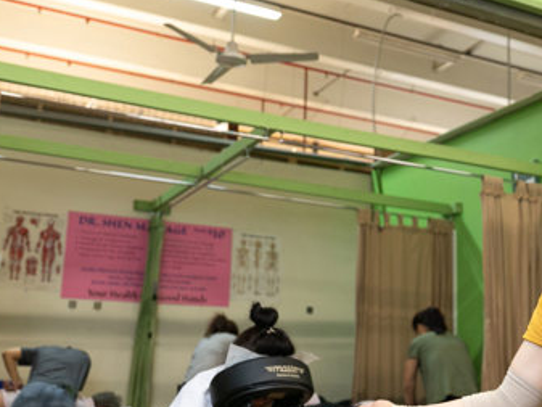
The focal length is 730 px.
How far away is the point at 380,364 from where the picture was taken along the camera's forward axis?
621 cm

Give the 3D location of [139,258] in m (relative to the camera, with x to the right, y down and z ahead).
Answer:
(-1.24, 0.52, 7.09)

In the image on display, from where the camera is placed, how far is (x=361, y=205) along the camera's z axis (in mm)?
7395

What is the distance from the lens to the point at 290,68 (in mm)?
8929

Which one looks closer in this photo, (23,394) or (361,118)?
(23,394)

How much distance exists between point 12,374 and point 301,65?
4.92 m

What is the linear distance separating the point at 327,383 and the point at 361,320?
1.55 meters

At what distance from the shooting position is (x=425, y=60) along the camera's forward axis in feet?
28.8

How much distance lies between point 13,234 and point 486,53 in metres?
5.63

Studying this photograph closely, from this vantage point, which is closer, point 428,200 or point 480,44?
point 428,200

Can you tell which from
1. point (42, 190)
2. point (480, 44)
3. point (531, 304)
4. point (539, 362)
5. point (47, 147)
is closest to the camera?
point (539, 362)

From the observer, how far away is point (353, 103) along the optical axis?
938 centimetres

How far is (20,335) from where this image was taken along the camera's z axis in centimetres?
665

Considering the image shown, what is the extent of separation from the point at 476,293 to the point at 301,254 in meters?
2.06

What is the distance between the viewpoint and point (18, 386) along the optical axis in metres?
5.78

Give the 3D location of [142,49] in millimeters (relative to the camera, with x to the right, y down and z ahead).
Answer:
(-1424, -1724, 8351)

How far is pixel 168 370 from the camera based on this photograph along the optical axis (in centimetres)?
703

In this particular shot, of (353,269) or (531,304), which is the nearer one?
(531,304)

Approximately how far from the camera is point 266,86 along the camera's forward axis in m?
8.90

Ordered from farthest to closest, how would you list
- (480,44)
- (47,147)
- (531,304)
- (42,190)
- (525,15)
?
(480,44)
(42,190)
(47,147)
(531,304)
(525,15)

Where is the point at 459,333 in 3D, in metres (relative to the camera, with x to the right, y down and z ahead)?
(1.68, 1.16, 6.40)

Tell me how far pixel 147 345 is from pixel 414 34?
4.48 m

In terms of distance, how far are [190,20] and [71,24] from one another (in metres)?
1.28
